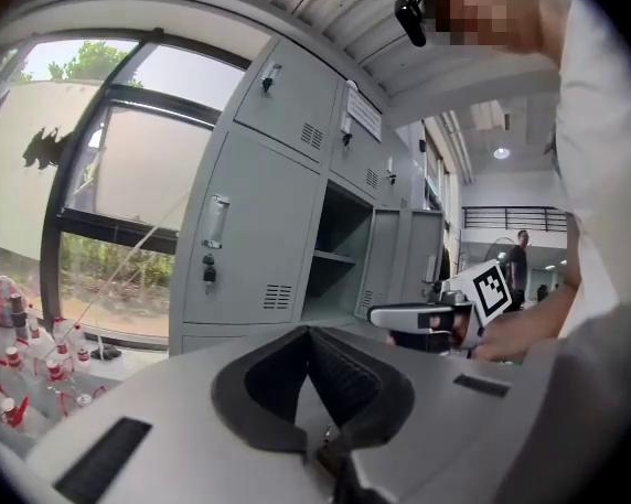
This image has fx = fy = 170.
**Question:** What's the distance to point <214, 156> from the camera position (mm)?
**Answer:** Along the camera's viewing axis, point <214, 156> is 277 mm out.

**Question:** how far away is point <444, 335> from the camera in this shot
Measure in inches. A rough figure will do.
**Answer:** The distance between the lens and point <444, 335> is 7 in.

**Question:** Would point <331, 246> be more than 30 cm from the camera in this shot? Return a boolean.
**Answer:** true

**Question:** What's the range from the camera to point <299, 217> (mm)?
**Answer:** From the viewpoint of this photo, point <299, 217> is 417 mm away.

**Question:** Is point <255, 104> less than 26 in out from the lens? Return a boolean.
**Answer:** true

